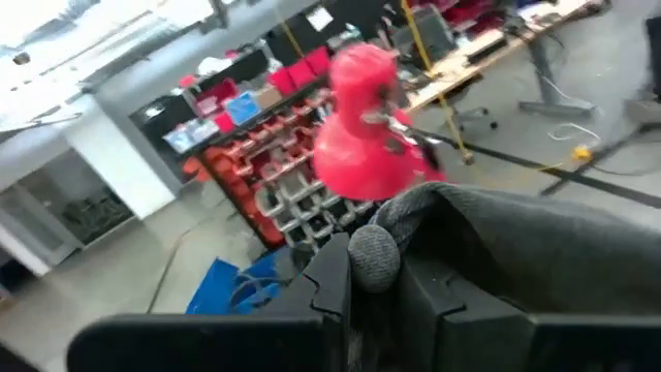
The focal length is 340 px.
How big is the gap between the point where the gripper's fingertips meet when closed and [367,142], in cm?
21.7

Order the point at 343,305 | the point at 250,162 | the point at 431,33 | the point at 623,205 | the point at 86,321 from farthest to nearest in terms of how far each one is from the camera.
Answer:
the point at 86,321
the point at 431,33
the point at 250,162
the point at 623,205
the point at 343,305

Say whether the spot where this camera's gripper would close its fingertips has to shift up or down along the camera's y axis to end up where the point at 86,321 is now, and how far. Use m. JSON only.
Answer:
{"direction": "down", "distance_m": 1.504}

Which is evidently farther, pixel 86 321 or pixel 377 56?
pixel 86 321

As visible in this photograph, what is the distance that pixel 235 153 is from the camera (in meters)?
2.180

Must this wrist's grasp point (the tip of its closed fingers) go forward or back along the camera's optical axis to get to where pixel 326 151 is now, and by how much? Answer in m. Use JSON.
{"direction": "forward", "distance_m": 0.243}

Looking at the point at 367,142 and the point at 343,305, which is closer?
the point at 343,305

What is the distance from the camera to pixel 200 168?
2.580 meters

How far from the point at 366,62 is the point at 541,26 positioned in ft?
8.329

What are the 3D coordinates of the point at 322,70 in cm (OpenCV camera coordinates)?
(-5.8, -75.6, 214.3)

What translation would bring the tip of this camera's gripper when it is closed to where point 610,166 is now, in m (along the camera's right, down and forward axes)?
(1.654, -0.147, 1.859)

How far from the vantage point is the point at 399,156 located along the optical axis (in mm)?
318

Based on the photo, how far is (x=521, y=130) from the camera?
9.189ft

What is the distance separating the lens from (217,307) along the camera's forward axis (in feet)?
7.695

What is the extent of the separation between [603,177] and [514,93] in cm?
175.1

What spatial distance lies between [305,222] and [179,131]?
1.207m

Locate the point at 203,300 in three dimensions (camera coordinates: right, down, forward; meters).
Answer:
(-0.900, 0.786, 2.339)

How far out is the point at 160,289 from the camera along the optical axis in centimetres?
361.8

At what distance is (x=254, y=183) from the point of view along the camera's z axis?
7.739ft

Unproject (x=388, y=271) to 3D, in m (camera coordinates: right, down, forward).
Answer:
(0.014, 0.021, 0.083)

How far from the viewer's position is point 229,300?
7.977 ft

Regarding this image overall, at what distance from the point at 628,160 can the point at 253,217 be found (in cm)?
251.6

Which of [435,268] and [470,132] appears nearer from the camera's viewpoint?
[435,268]

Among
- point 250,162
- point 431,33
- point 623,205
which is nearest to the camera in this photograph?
point 623,205

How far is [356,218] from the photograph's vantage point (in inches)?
95.06

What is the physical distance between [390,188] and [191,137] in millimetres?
2536

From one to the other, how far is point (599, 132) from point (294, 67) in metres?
2.107
